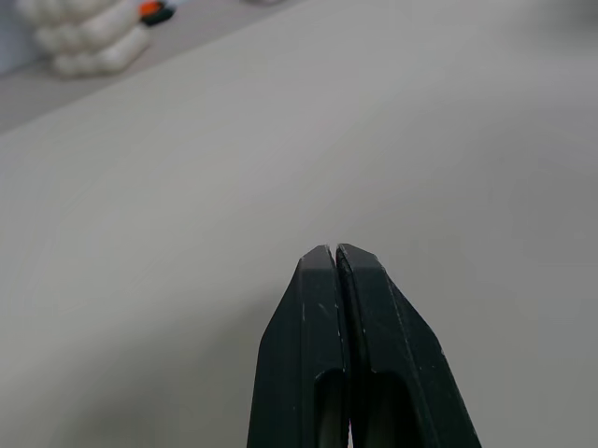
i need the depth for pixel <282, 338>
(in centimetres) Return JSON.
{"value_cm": 6.4}

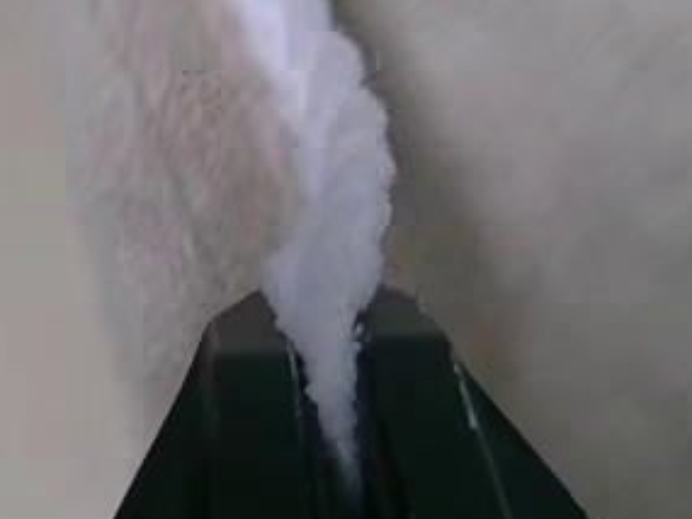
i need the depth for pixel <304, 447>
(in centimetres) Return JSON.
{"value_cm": 6.7}

